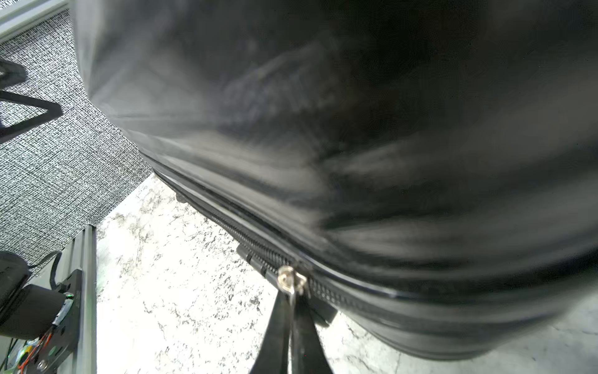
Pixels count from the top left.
Who is nearer to the camera, the surface at (173, 289) or the surface at (143, 264)?
Options: the surface at (143, 264) | the surface at (173, 289)
the surface at (173, 289)
The surface at (126, 305) — depth?
Options: 49 cm | 77 cm | 31 cm | 121 cm
31 cm
What is the distance between the camera and the surface at (97, 296)?
Options: 15 cm | 10 cm | 23 cm | 36 cm
36 cm
Hey, which is nearer the camera, the surface at (113, 322) or the surface at (68, 179)?
Options: the surface at (68, 179) | the surface at (113, 322)
the surface at (113, 322)
